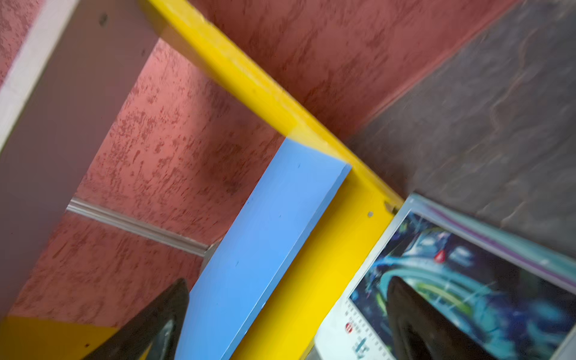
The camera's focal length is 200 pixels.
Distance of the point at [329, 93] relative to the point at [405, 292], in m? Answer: Looks like 0.428m.
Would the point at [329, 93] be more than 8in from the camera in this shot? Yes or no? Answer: Yes.
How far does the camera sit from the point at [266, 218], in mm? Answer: 336mm, roughly.
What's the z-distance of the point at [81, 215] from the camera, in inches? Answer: 28.3in or so.
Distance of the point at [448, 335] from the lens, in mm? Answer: 63mm or so.
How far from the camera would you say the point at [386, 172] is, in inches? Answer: It's about 14.6in away.
